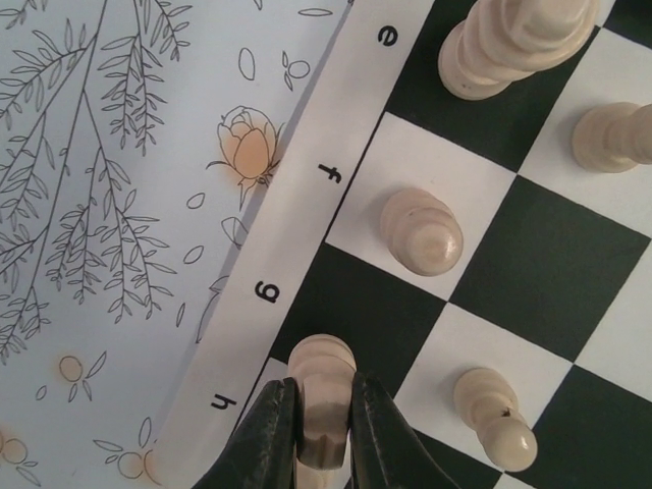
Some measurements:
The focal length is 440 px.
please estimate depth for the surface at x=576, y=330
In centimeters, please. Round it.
12 cm

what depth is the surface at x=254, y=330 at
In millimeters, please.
125 mm

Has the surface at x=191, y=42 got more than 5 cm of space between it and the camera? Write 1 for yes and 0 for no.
1

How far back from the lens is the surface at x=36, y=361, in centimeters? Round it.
14 cm

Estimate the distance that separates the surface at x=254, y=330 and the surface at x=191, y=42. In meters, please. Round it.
0.08 m

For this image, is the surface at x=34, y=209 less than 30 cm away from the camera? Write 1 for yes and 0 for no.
1

